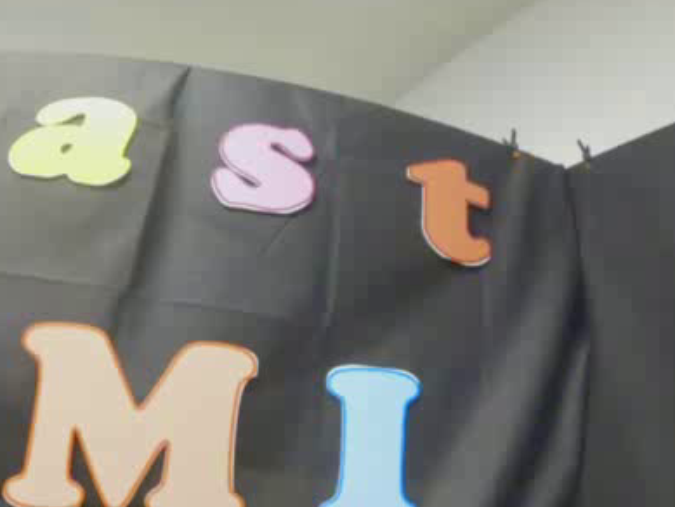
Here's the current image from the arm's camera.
Prompt: Distance from camera to the point at 361,82 minus distance to the point at 504,164: what is it? Roughly is fine.
Response: Approximately 1326 millimeters.

Prompt: From the camera, how far is the point at 370,242? Roughly is fine.
Response: 1038 millimeters.

Prompt: Now determine: the point at 486,250 or the point at 504,459, which is farther from the camera?
Response: The point at 486,250, I'd say.

Prompt: Estimate the true distance between the point at 504,459 and the point at 361,82. Roughly is fine.
Response: Around 2175 millimeters.

Prompt: Please verify whether the lens is less than 1600 millimeters from the point at 257,237.
Response: Yes

Prompt: How much distance separates the camera from the point at 622,480? Roughly is fine.
Response: Estimated at 864 millimeters.

